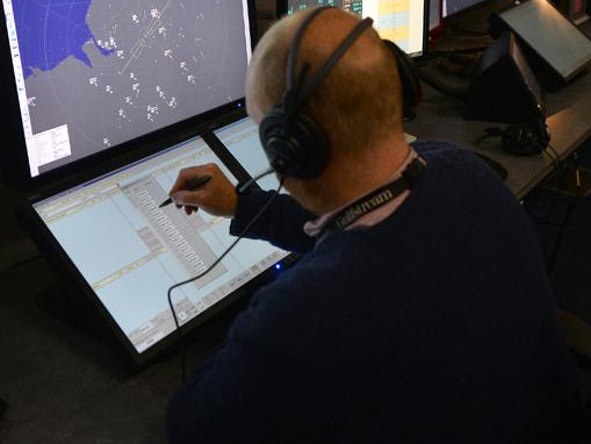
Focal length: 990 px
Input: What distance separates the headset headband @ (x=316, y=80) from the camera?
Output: Approx. 1120mm
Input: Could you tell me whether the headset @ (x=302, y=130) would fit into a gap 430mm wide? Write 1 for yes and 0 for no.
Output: 1
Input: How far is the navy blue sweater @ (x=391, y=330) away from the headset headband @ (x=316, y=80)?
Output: Approx. 287mm
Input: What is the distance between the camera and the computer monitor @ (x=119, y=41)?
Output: Approx. 1566mm
